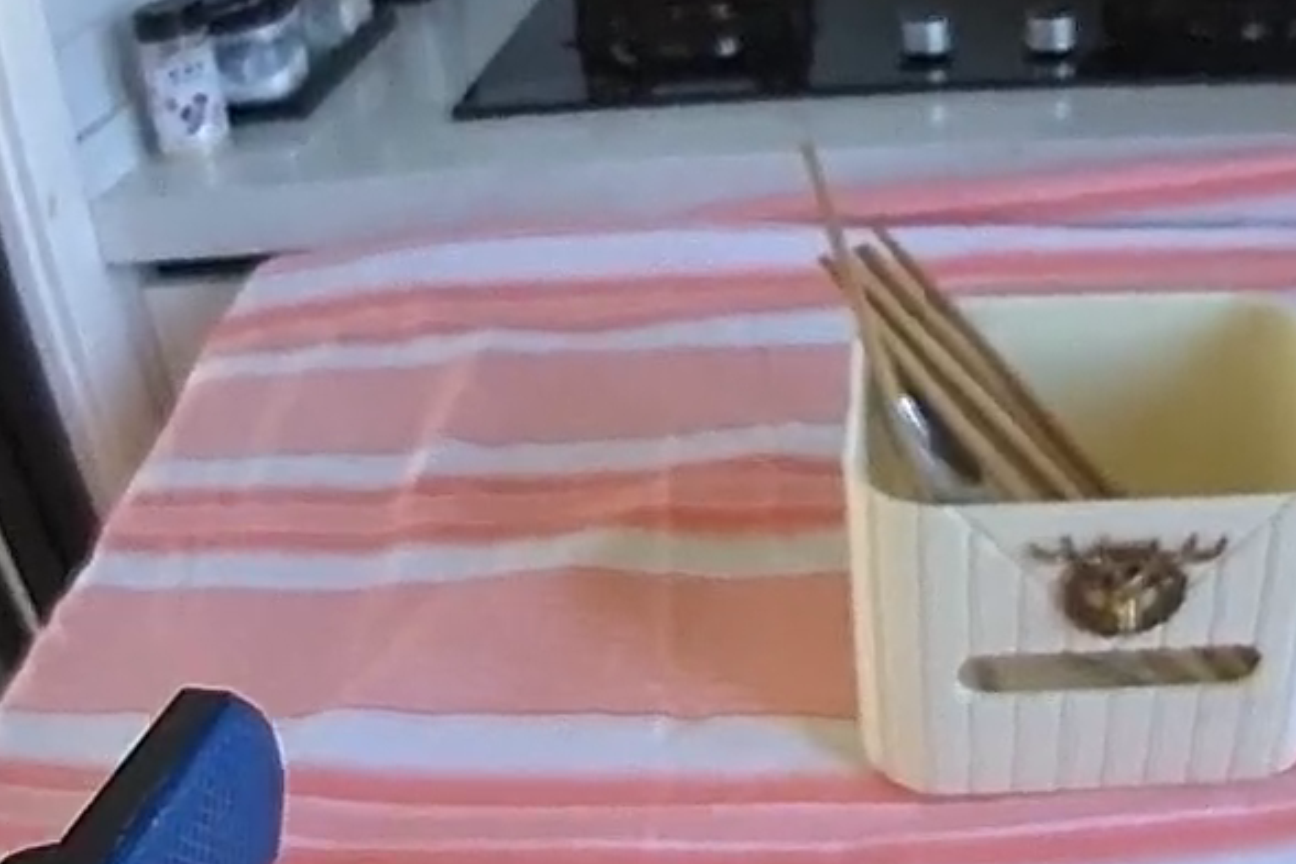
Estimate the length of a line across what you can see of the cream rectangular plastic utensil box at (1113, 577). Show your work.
Real span ~ 17.7 cm
Edges: (1101, 297), (1122, 783)
Span in the image = sqrt((1122 - 1101)**2 + (783 - 297)**2) = 486 px
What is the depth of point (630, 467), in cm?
62.9
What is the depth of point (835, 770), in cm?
46.0
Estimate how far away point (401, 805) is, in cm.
44.5
